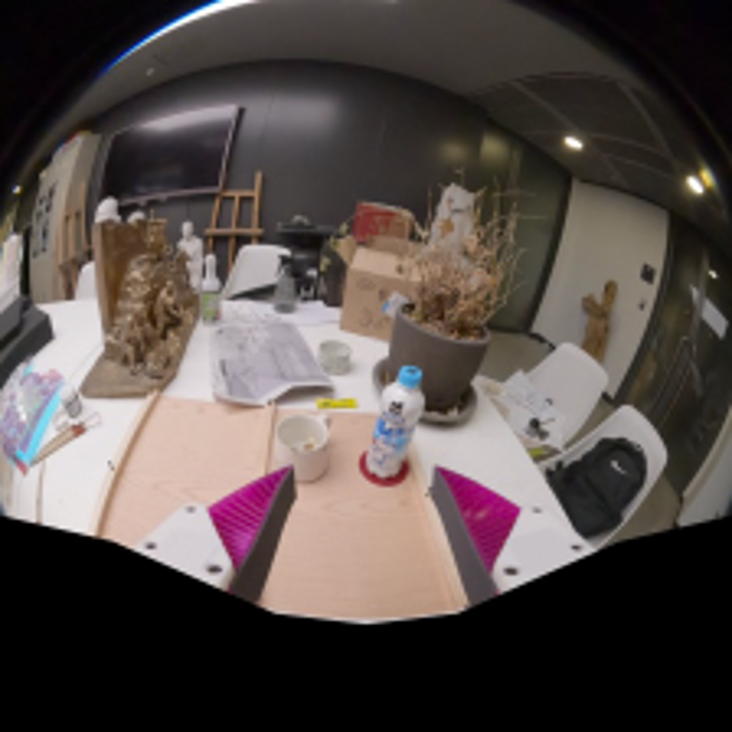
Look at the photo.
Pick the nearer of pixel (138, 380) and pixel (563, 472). Pixel (138, 380).
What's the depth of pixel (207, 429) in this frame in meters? 0.471 m.
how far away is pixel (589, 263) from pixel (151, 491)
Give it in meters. 4.256 m.
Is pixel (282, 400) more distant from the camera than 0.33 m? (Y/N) Y.
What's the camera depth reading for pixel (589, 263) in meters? 2.648 m.
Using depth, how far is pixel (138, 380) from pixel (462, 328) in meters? 0.729 m.
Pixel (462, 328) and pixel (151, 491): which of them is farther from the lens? Pixel (462, 328).
